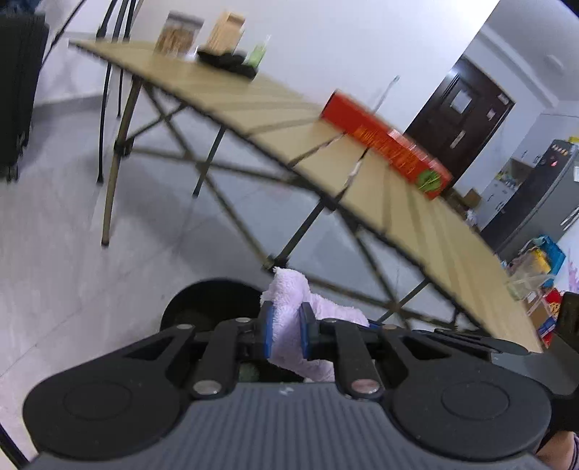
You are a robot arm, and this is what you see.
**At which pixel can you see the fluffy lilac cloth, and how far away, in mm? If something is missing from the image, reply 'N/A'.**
column 290, row 318, 136mm

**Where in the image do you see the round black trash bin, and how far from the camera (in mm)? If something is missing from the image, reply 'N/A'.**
column 206, row 307, 446mm

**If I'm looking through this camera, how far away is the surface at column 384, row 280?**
367mm

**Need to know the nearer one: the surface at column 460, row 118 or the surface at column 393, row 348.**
the surface at column 393, row 348

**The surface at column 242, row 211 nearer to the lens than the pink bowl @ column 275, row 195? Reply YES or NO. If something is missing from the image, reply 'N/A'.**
N/A

